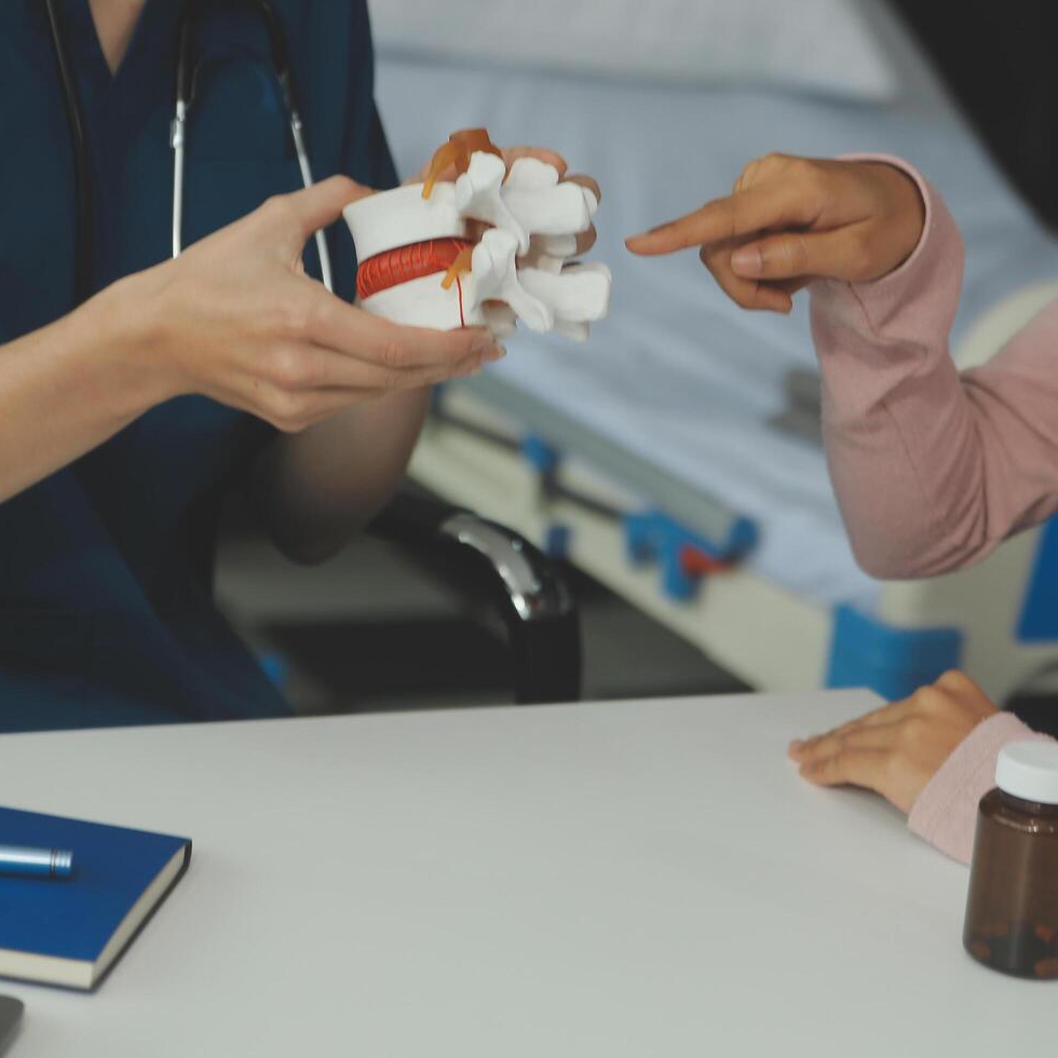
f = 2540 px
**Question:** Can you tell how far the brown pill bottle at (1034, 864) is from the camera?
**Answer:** Close to 38.8 inches.

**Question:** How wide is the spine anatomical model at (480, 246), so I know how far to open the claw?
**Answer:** About 3.2 inches, judging by the image.

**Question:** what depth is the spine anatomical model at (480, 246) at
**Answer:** About 41.3 inches.

